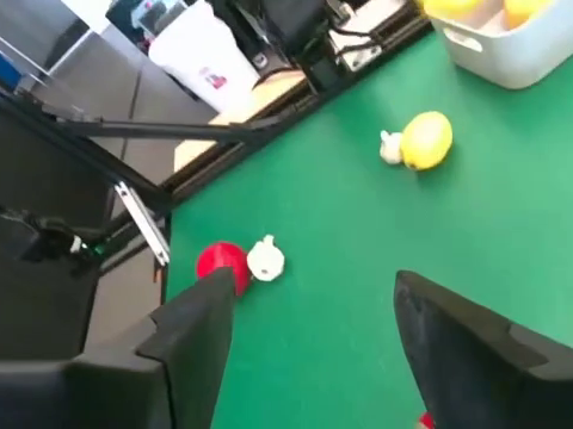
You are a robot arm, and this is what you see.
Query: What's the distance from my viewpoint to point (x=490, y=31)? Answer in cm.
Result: ~46.1 centimetres.
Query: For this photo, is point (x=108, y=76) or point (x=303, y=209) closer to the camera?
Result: Point (x=303, y=209).
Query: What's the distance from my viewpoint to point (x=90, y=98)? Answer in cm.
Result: ~423.4 centimetres.
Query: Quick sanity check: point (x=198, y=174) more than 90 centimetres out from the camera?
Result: Nope.
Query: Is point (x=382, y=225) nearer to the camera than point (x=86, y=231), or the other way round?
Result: Point (x=382, y=225).
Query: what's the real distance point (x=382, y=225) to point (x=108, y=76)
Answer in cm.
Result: ~470.6 centimetres.
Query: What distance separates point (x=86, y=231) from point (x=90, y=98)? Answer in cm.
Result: ~407.5 centimetres.
